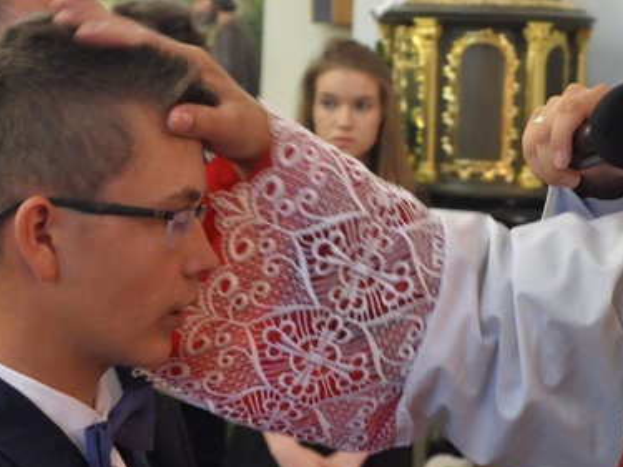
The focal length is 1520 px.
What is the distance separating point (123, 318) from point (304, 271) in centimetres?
28

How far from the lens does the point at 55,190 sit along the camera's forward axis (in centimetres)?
174

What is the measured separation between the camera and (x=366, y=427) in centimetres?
195

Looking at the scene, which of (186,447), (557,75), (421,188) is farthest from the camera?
(557,75)

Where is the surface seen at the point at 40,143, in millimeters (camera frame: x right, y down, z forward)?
(-309, -103, 1745)

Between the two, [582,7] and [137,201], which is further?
[582,7]

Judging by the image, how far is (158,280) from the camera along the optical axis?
1757mm

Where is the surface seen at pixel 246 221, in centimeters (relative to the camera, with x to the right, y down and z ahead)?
(-8, -1, 194)

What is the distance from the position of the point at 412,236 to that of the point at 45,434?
530mm

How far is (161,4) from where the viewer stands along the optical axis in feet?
14.1

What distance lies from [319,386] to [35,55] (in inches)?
21.4

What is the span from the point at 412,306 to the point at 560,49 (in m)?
5.50

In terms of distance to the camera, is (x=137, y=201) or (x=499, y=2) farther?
(x=499, y=2)

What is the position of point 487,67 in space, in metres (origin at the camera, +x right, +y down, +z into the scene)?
(0.83, -0.79, 7.15)

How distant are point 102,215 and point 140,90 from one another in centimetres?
15

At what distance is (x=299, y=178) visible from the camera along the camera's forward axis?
6.36 feet

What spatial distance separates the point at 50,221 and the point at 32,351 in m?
0.16

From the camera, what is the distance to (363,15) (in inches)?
336

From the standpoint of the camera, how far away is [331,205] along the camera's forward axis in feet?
6.36

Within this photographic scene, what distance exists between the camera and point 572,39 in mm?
7319

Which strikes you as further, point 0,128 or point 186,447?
point 186,447

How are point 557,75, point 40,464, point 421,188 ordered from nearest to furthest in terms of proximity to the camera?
point 40,464
point 421,188
point 557,75

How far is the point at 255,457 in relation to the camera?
447cm
